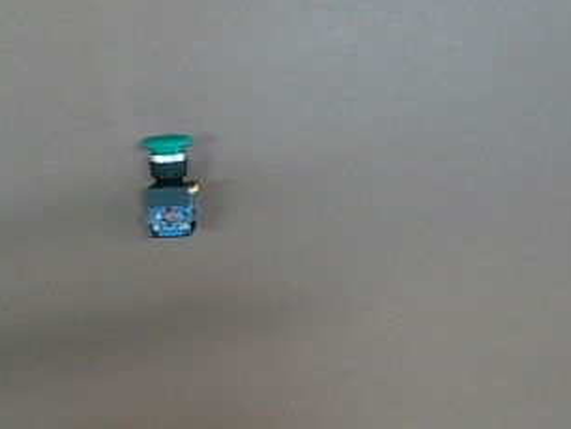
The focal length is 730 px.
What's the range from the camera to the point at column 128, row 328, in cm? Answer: About 61.0 cm from the camera.
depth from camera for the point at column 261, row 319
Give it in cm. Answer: Approximately 60.9 cm.
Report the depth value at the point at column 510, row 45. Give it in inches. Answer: That's 22.6 in.
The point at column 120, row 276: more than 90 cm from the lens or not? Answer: No.
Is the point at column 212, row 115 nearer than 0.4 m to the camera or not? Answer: No.
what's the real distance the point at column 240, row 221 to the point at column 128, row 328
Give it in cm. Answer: It's about 13.2 cm.
